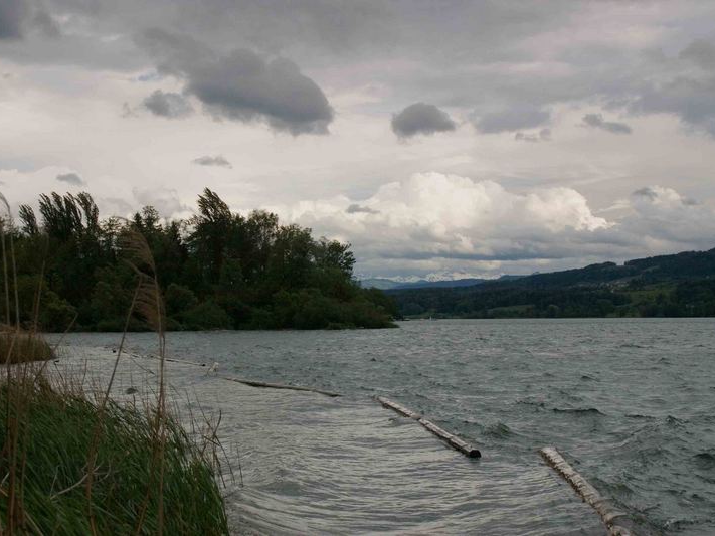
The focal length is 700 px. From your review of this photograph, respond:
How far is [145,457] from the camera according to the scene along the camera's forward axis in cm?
633

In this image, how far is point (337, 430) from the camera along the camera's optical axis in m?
14.5

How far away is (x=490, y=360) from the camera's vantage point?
3807 cm

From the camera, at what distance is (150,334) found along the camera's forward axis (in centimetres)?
6925

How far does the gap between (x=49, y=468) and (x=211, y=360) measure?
95.7 feet

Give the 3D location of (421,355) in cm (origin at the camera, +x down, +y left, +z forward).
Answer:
(520, -381, 4170)

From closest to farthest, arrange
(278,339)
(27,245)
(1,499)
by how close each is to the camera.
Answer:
(1,499) → (27,245) → (278,339)

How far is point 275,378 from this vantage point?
26741mm

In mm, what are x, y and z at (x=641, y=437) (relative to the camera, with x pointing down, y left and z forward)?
(3644, -6074, 15181)

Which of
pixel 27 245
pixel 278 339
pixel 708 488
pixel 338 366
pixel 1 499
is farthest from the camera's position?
pixel 278 339

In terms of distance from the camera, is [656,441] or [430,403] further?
[430,403]

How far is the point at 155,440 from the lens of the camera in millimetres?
4461

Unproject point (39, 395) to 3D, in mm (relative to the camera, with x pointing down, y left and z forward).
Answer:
(1484, 3690, 8050)

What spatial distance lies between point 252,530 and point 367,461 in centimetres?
424

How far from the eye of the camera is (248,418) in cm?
1549

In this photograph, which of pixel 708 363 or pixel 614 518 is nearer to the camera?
pixel 614 518

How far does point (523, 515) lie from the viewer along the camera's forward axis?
8.73 meters

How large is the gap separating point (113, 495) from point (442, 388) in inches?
760

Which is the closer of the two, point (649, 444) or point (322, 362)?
point (649, 444)

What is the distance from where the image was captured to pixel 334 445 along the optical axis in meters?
13.0

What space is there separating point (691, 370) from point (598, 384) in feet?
28.7

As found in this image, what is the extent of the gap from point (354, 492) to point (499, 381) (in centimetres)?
1799

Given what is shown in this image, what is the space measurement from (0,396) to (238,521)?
3234mm
